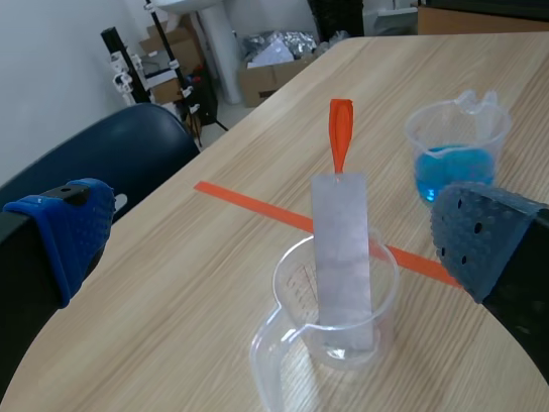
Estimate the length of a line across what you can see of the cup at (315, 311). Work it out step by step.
True size ≈ 10.6 cm
Opposite edges: (282, 257), (351, 369)
Apparent size = √((351 - 282)² + (369 - 257)²) = 132 px
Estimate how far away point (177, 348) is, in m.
0.391
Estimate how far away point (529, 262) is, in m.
0.078
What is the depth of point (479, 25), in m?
0.909
